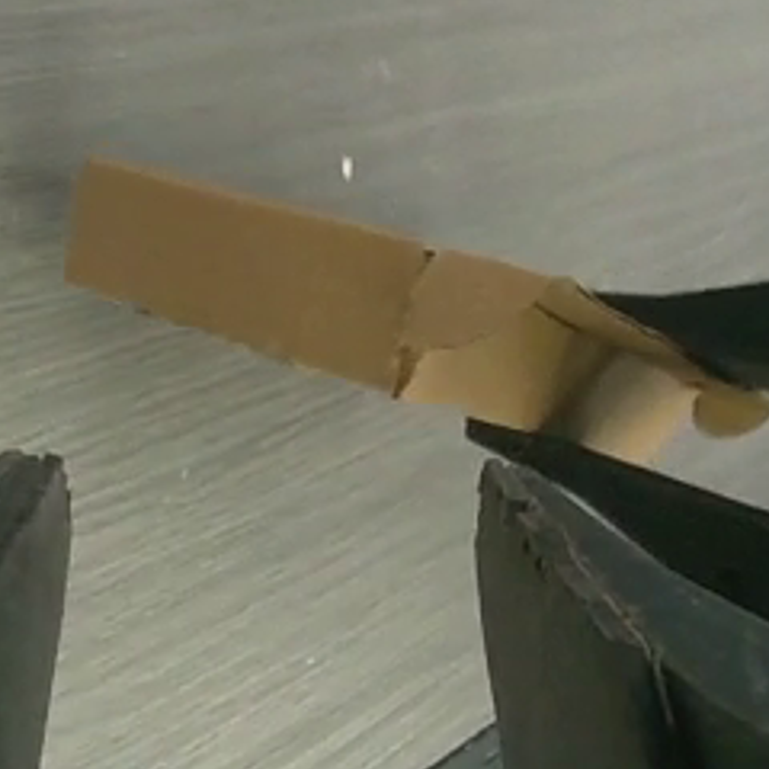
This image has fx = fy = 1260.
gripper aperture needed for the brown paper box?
2.5 cm.

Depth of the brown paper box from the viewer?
20.4 cm.

